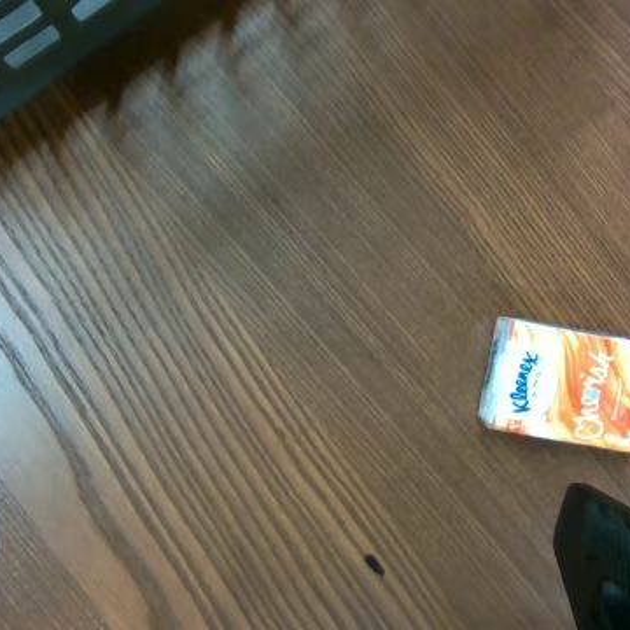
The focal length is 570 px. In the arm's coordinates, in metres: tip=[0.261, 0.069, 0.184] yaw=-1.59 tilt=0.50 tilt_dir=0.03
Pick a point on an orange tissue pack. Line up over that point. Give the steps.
Orange tissue pack: pixel (574, 382)
Spot straight below the gripper: (283, 399)
Offset right in the image ≈ 0.132 m
Offset up in the image ≈ 0.013 m
Image right, in the arm's axes = (cos(yaw), sin(yaw)) = (cos(-1.59), sin(-1.59)) = (-0.019, -1.000)
Image up, in the arm's axes = (-sin(yaw), cos(yaw)) = (1.000, -0.019)
Move = offset right · image right + offset up · image up = 0.132 · (-0.019, -1.000) + 0.013 · (1.000, -0.019) = (0.010, -0.132) m
New position = tip + move = (0.261, 0.069) + (0.010, -0.132) = (0.271, -0.063) m
Length of the move = √(0.010² + (-0.132)²) = 0.132 m
Already lined up (within 0.02 m)? 0.132 ≥ 0.02, so no
